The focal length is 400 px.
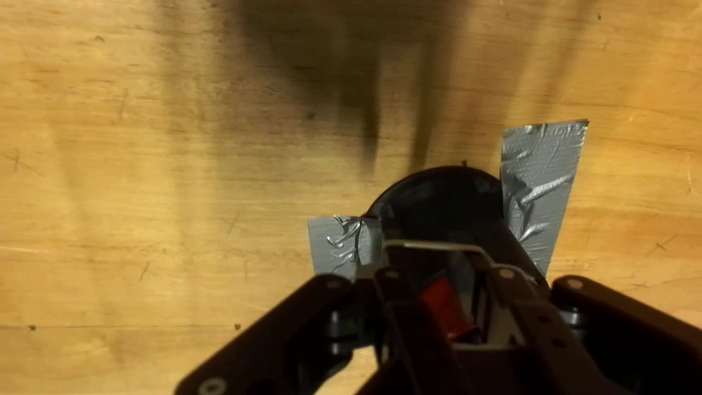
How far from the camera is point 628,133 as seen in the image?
0.758 ft

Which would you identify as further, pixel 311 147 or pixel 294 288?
pixel 294 288

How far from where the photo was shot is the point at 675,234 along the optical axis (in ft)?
0.917

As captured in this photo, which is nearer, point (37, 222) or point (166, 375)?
point (37, 222)

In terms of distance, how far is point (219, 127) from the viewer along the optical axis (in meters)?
0.205

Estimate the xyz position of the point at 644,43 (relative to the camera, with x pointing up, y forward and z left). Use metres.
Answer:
(0.079, 0.203, -0.147)

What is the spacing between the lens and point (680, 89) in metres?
0.219

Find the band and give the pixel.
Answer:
(431, 245)

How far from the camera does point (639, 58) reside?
0.207 meters

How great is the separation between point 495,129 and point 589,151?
6.3 centimetres

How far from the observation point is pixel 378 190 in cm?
23.6

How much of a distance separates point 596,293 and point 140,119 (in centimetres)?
20.4

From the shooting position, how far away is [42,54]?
0.178 m

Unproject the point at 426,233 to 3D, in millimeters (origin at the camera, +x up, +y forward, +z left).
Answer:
(-18, 212, -39)

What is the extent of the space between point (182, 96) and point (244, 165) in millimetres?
45

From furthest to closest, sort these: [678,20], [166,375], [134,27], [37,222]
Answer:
1. [166,375]
2. [37,222]
3. [678,20]
4. [134,27]

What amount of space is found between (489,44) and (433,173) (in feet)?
0.238

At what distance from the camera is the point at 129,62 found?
0.602 feet
